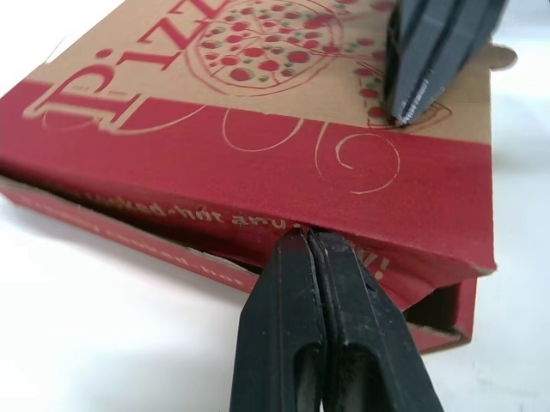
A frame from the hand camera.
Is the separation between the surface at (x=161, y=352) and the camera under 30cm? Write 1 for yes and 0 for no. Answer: 1
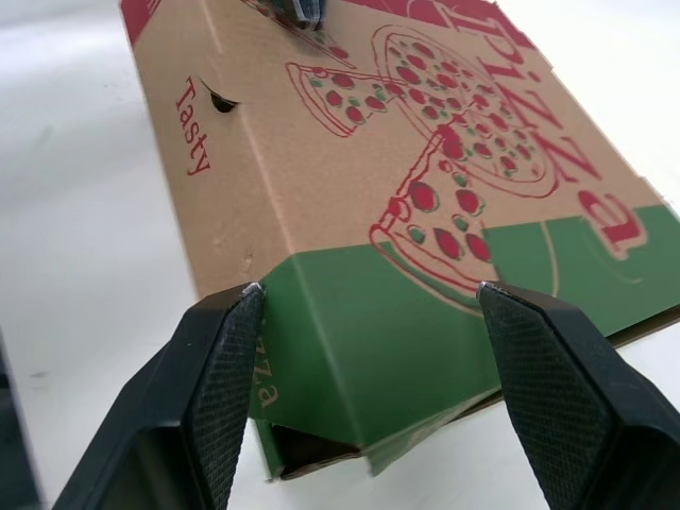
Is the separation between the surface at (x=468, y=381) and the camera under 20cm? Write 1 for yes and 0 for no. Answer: 1
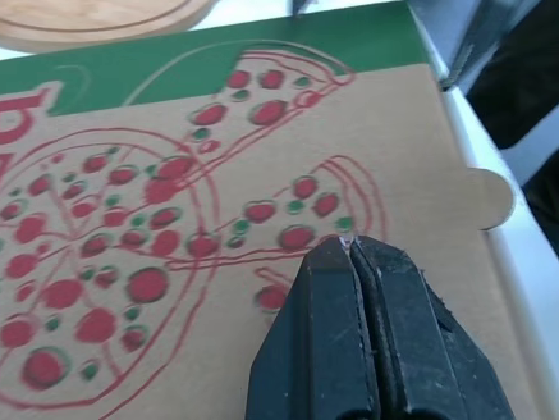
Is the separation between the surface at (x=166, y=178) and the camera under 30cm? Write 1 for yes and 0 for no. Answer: 1
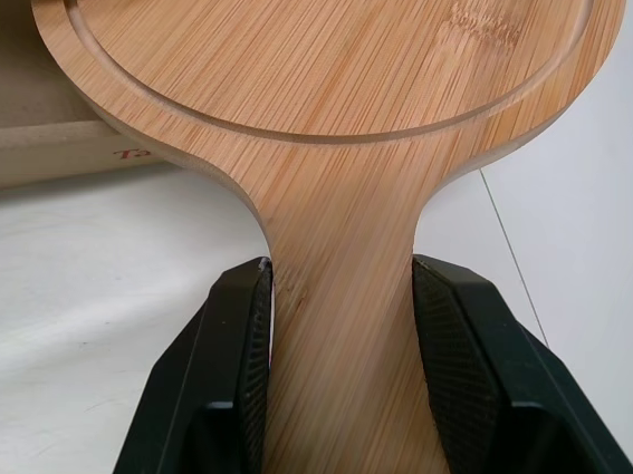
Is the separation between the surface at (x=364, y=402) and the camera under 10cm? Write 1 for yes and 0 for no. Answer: 1
